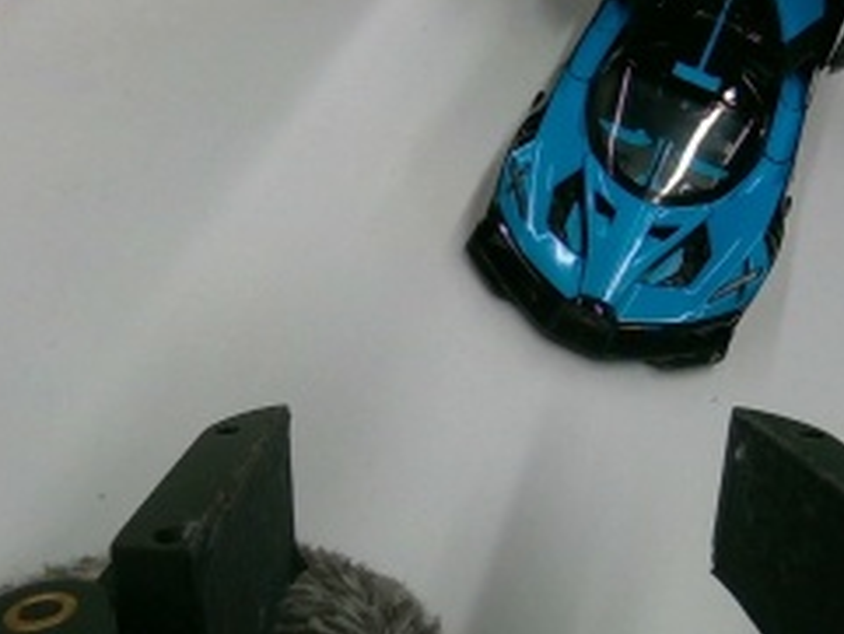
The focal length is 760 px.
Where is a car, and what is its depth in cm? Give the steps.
Location: (625, 243)
Opposite edges: (535, 99), (787, 206)
Size in pixels = sqrt((787 - 535)^2 + (206 - 99)^2) = 274 px
Real size: about 6.7 cm
Distance = focal length * real size / size in pixels = 760 * 6.7 / 274 = 18.6 cm
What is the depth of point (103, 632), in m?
0.061
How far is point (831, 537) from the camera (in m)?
0.078
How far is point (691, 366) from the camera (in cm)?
18.4
